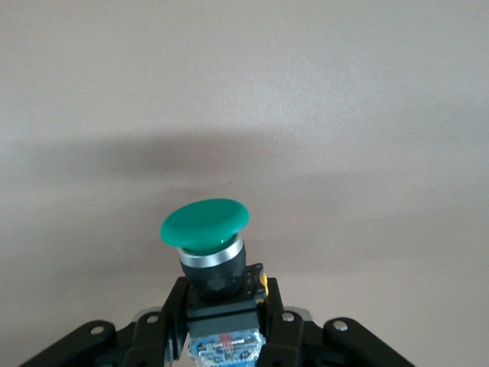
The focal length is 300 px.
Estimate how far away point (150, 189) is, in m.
0.225
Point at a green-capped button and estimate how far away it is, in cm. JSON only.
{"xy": [204, 225], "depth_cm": 12.4}
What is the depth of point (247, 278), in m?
0.139
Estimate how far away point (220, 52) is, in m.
0.206
